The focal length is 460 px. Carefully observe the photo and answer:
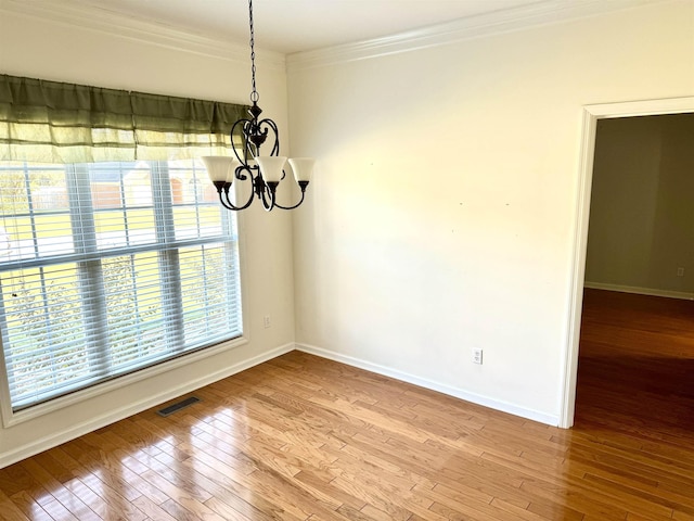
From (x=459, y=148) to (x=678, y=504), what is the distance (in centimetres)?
240

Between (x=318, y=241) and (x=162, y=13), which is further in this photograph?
(x=318, y=241)

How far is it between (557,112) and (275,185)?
6.13ft

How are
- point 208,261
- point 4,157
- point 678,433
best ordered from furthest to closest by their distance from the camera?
point 208,261, point 678,433, point 4,157

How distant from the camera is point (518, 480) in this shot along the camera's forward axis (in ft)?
8.39

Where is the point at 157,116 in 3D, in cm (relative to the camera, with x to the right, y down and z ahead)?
(-129, -98, 315)

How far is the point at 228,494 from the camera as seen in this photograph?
8.12ft

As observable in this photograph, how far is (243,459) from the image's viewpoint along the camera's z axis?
279 cm

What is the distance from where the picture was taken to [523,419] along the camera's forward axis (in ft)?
10.6

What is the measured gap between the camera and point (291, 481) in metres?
2.58

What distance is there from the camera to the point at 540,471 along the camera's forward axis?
2.63m

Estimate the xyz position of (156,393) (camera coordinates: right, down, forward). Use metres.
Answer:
(-1.43, 1.00, 3.47)

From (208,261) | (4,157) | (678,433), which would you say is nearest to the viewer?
(4,157)

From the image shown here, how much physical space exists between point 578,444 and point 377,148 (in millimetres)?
2501

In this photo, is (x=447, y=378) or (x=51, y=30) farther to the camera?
(x=447, y=378)

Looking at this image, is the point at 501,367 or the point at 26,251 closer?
the point at 26,251

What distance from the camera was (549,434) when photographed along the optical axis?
9.89 feet

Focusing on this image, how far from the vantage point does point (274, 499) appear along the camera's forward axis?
2.43 metres

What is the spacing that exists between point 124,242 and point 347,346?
6.75ft

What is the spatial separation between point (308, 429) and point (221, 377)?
1.13 metres

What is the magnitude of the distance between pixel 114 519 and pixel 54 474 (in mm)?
623

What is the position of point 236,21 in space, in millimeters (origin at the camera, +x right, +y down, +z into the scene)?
(-733, -1593, 3086)

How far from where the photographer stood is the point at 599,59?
106 inches
